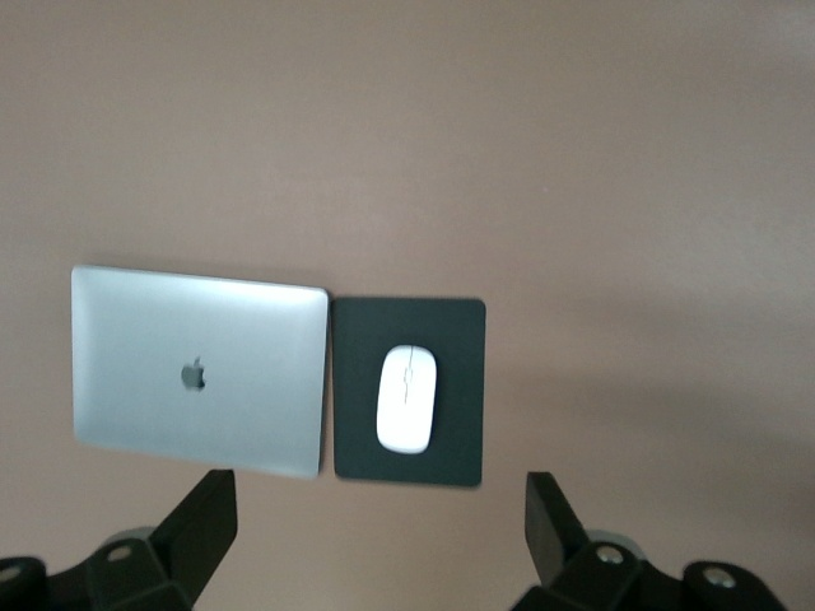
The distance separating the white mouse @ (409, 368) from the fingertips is 35 cm.
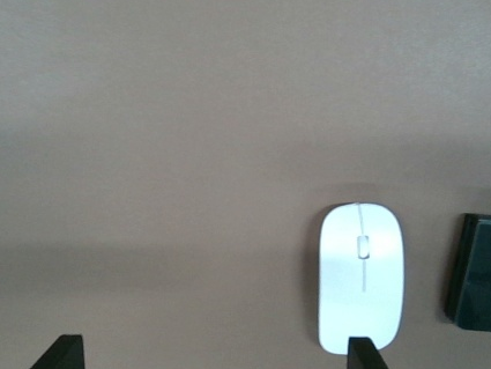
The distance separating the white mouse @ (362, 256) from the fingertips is 16 cm.
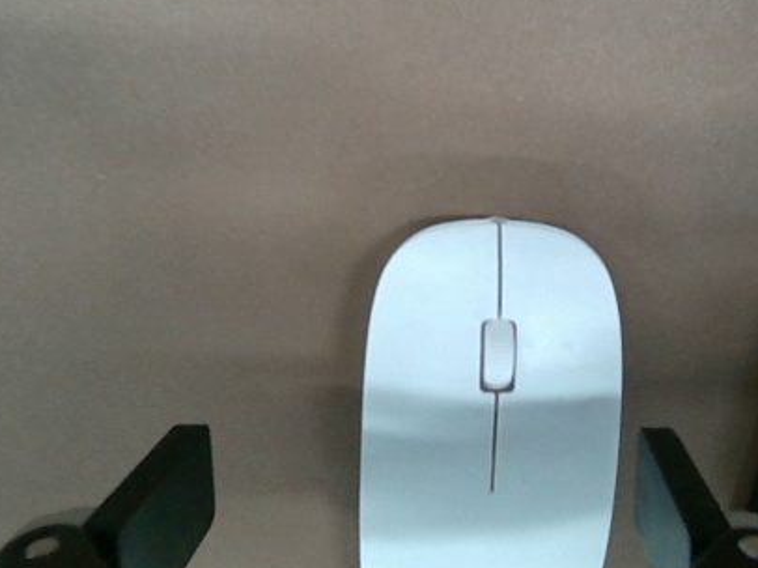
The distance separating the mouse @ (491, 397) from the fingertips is 3 cm.
